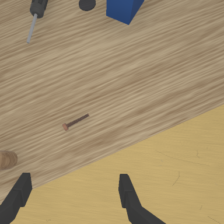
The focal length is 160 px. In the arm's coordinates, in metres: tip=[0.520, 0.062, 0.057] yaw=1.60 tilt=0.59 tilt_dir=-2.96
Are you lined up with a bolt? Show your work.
Bolt: pixel (74, 122)
Where the gripper would land: (80, 176)
Gap right in the picture ≈ -0.007 m
Gap up in the picture ≈ 0.051 m
Picture right, in the arm's axes = (cos(yaw), sin(yaw)) = (cos(1.60), sin(1.60)) = (-0.029, 1.000)
Picture up, in the arm's axes = (-sin(yaw), cos(yaw)) = (-1.000, -0.029)
Move = gap right * picture right + gap up * picture up = -0.007 * (-0.029, 1.000) + 0.051 * (-1.000, -0.029) = (-0.051, -0.008) m
New position = tip + move = (0.520, 0.062) + (-0.051, -0.008) = (0.469, 0.054) m
Length of the move = sqrt((-0.051)^2 + (-0.008)^2) = 0.052 m
Lined up (within 0.02 m)? 0.052 >= 0.02, so no
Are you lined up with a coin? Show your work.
Coin: pixel (87, 4)
Where the gripper would land: (80, 176)
Gap right in the picture ≈ 0.004 m
Gap up in the picture ≈ 0.198 m
Picture right, in the arm's axes = (cos(yaw), sin(yaw)) = (cos(1.60), sin(1.60)) = (-0.029, 1.000)
Picture up, in the arm's axes = (-sin(yaw), cos(yaw)) = (-1.000, -0.029)
Move = gap right * picture right + gap up * picture up = 0.004 * (-0.029, 1.000) + 0.198 * (-1.000, -0.029) = (-0.198, -0.002) m
New position = tip + move = (0.520, 0.062) + (-0.198, -0.002) = (0.322, 0.060) m
Length of the move = sqrt((-0.198)^2 + (-0.002)^2) = 0.198 m
Lined up (within 0.02 m)? 0.198 >= 0.02, so no
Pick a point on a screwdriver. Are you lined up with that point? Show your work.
Screwdriver: pixel (37, 13)
Where the gripper would land: (80, 176)
Gap right in the picture ≈ -0.054 m
Gap up in the picture ≈ 0.181 m
Picture right, in the arm's axes = (cos(yaw), sin(yaw)) = (cos(1.60), sin(1.60)) = (-0.029, 1.000)
Picture up, in the arm's axes = (-sin(yaw), cos(yaw)) = (-1.000, -0.029)
Move = gap right * picture right + gap up * picture up = -0.054 * (-0.029, 1.000) + 0.181 * (-1.000, -0.029) = (-0.179, -0.059) m
New position = tip + move = (0.520, 0.062) + (-0.179, -0.059) = (0.341, 0.003) m
Length of the move = sqrt((-0.179)^2 + (-0.059)^2) = 0.188 m
Lined up (within 0.02 m)? 0.188 >= 0.02, so no
